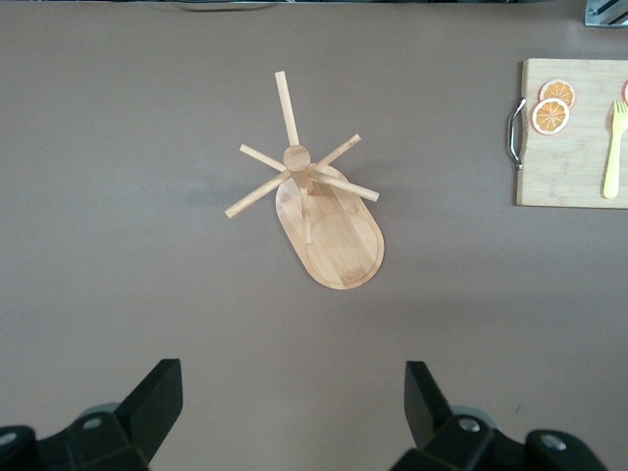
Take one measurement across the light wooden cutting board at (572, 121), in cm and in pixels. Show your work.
True size: about 23.7 cm
Edge pixels: (572, 60), (572, 206)
Apparent size = 206 - 60 = 146 px
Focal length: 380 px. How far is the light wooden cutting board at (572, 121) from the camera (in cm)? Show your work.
Depth = focal length * true size / apparent size = 380 * 23.7 / 146 = 61.7 cm
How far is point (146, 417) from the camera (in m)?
0.121
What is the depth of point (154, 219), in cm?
63.5
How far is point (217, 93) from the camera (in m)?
0.626
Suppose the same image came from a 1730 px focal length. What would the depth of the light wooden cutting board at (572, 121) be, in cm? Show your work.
Depth = focal length * true size / apparent size = 1730 * 23.7 / 146 = 280.8 cm
